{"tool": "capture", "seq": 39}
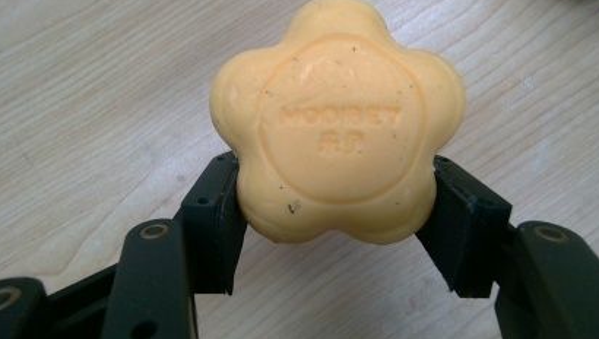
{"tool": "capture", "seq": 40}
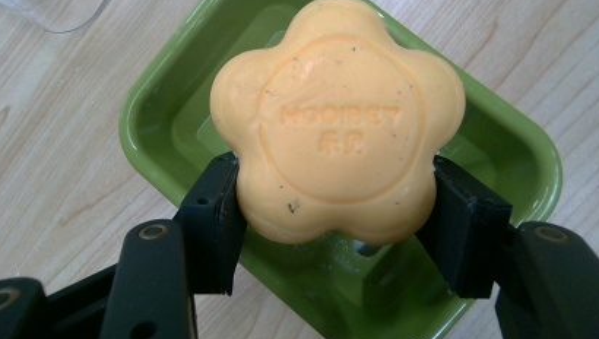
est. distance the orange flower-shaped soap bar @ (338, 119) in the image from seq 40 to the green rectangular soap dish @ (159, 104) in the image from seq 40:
7.6 cm.
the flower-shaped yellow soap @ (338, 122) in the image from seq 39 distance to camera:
6.3 cm.
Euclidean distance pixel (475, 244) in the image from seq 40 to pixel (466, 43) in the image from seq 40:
9.9 cm.
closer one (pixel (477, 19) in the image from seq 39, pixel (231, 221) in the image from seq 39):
Pixel (231, 221) in the image from seq 39.
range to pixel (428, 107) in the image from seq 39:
6.5 cm.
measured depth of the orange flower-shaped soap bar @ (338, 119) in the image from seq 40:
6.3 cm.
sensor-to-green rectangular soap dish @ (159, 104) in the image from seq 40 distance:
11.2 cm.
